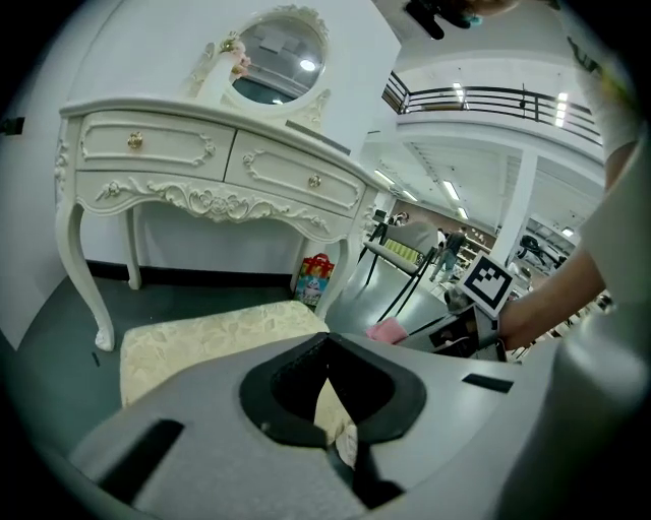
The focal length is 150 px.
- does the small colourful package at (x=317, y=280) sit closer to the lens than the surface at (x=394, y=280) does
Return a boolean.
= True
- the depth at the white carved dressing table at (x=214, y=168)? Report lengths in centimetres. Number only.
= 25.6
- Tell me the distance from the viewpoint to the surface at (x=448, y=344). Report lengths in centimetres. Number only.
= 14.4
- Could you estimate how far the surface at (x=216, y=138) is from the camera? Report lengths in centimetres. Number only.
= 22.7
